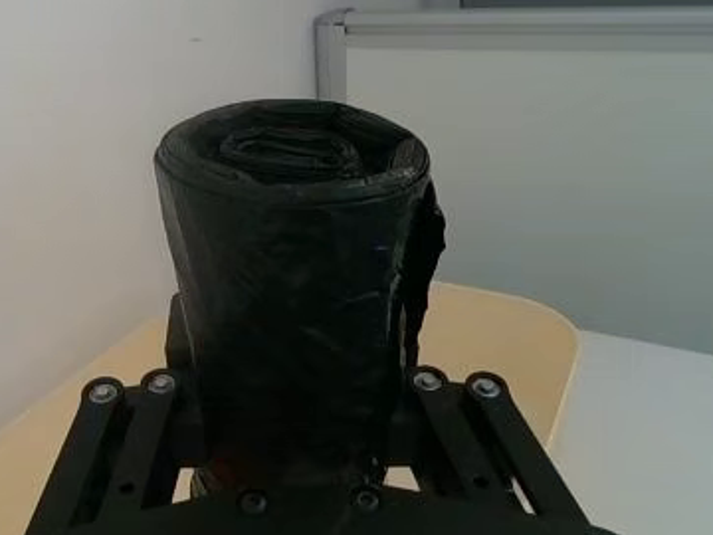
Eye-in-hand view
far object pixel x=216, y=434 vs pixel x=648, y=232	pixel x=648, y=232
closest between pixel x=252, y=64 and pixel x=157, y=496	pixel x=157, y=496
est. distance pixel x=648, y=232 to pixel x=216, y=434	0.61 m
depth of pixel x=210, y=363	0.15 m
distance camera to pixel x=401, y=46	0.70 m
pixel x=210, y=139 observed depth	0.14 m
estimated 3D distance, pixel x=210, y=363 to pixel x=252, y=64	0.52 m
